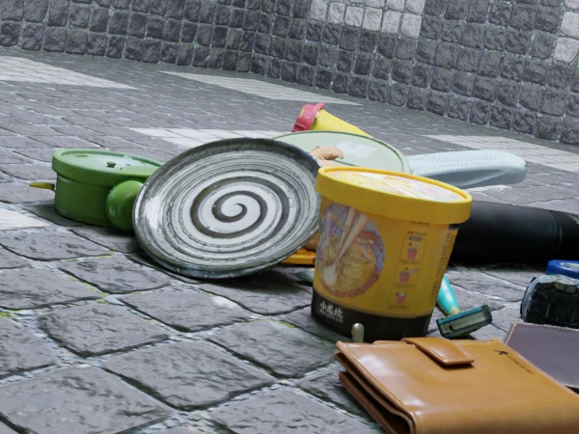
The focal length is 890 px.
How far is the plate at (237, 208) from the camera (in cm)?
78.8
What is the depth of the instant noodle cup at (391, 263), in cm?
68.1
